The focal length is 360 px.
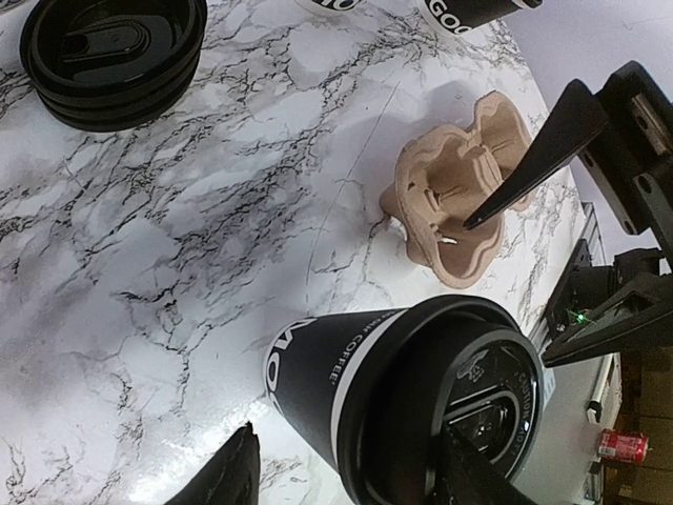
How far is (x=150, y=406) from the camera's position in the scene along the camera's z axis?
154 mm

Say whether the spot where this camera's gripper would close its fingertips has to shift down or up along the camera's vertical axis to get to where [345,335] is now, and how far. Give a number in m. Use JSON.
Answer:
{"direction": "up", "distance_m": 0.026}

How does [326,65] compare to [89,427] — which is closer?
[89,427]

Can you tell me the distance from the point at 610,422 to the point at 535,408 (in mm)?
814

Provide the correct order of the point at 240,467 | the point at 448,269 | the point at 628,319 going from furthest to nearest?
the point at 448,269, the point at 628,319, the point at 240,467

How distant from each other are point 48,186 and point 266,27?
0.17 metres

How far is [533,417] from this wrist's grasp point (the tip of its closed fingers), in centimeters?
7.4

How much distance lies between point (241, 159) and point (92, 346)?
0.13m

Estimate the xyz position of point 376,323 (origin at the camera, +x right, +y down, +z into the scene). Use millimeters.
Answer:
(11, 21, 115)

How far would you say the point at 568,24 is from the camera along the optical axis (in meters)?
0.41

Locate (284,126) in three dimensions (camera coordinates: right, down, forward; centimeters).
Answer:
(-3.7, -8.3, 20.9)

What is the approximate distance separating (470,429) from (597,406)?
24.14 inches

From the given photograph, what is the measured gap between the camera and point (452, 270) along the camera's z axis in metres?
0.23

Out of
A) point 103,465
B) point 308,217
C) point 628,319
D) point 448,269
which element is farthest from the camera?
point 448,269

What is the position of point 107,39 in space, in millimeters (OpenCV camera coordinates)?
(-113, -106, 122)

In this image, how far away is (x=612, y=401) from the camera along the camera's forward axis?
0.61 metres

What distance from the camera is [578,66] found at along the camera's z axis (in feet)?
1.43

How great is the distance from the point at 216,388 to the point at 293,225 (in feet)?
0.34

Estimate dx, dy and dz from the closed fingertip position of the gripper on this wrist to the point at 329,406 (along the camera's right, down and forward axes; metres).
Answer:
(-0.005, -0.007, 0.011)

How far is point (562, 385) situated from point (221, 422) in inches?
18.08

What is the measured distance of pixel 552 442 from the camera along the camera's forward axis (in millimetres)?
405

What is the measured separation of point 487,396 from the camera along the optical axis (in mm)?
100

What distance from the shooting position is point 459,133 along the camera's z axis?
9.34 inches

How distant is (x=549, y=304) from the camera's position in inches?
15.35

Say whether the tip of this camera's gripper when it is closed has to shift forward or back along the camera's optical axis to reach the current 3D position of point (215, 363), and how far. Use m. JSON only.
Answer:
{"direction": "forward", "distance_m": 0.083}

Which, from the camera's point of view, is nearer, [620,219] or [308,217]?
[620,219]
